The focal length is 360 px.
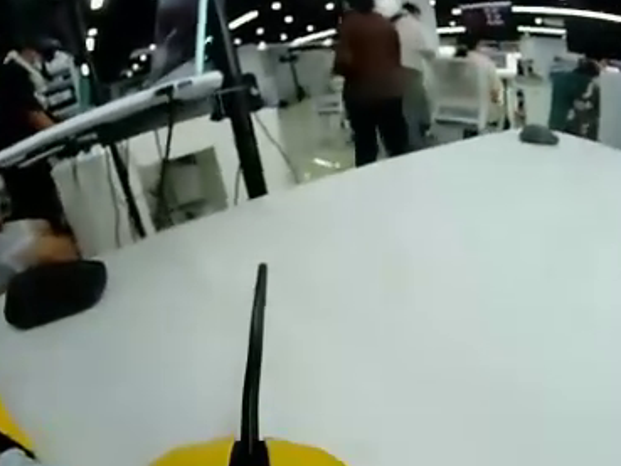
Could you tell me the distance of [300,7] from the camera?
5.000 m

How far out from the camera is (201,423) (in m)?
0.138

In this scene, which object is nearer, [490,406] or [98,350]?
[490,406]

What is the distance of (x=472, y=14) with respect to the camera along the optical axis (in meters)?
2.799

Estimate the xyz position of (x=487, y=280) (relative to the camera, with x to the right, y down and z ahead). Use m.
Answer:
(0.124, 0.029, 0.224)

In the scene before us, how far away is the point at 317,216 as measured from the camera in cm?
35.1

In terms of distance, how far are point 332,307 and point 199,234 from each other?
0.181 m

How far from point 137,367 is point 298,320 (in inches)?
3.87

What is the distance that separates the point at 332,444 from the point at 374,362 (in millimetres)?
52

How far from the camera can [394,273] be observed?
24.3 centimetres

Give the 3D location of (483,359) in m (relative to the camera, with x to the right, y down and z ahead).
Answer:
(0.093, 0.061, 0.161)

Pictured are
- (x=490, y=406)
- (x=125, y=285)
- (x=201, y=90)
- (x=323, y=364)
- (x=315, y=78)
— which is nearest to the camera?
(x=490, y=406)

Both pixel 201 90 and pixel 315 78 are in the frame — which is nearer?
pixel 201 90

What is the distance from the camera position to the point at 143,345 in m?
0.190

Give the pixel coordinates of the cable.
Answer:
(256, 337)

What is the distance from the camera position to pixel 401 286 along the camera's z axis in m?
0.229

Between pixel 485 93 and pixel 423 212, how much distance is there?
2.946m

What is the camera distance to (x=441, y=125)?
2996 mm
